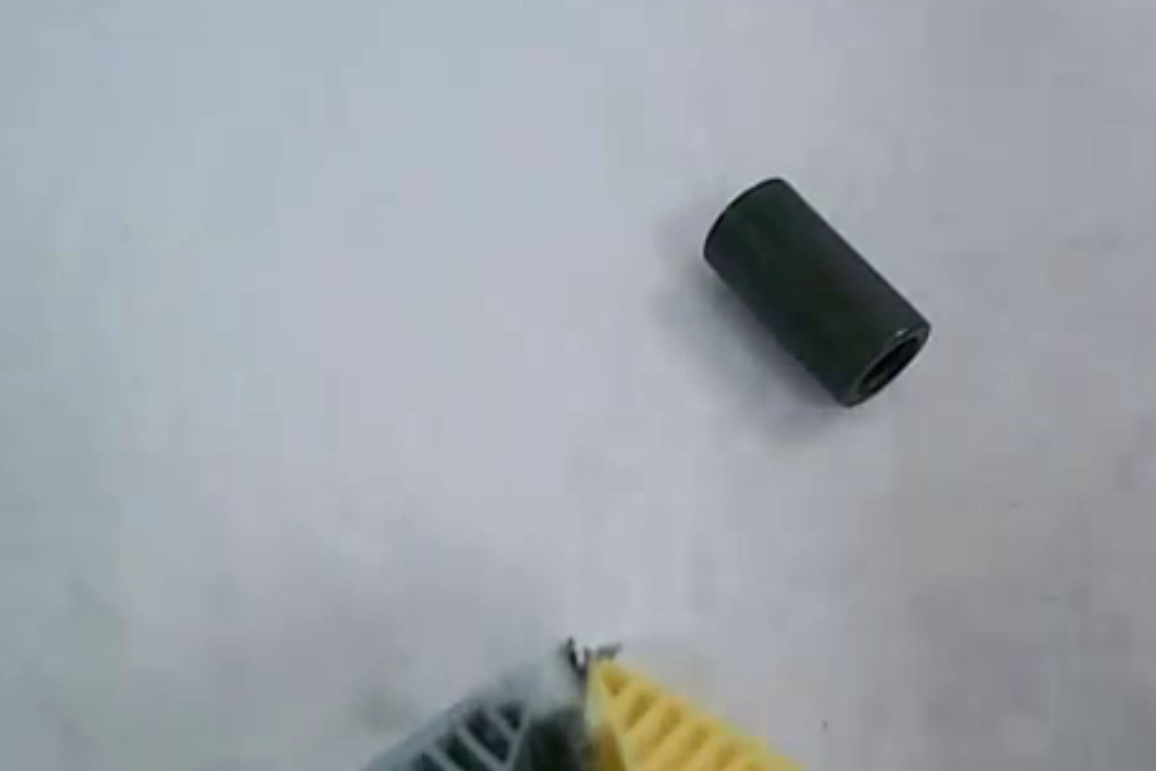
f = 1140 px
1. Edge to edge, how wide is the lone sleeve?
approximately 0.018 metres
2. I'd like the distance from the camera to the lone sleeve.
approximately 0.179 metres
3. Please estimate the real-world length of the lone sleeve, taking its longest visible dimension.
approximately 0.039 metres
